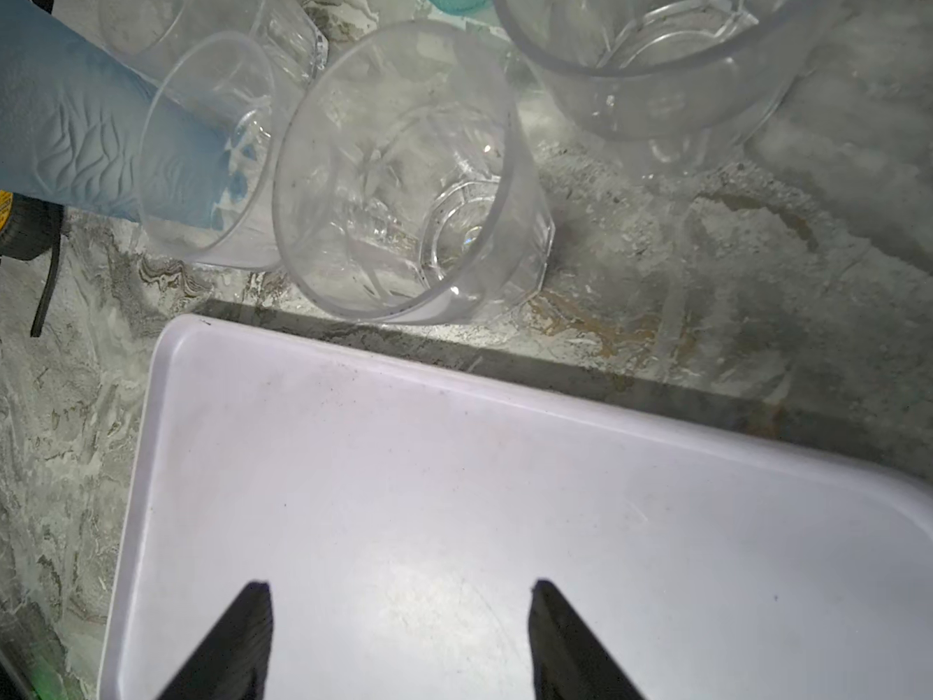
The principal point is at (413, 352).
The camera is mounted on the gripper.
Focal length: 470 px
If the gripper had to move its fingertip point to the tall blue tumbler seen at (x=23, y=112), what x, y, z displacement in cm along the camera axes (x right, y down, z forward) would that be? (-16.2, -14.3, 10.6)
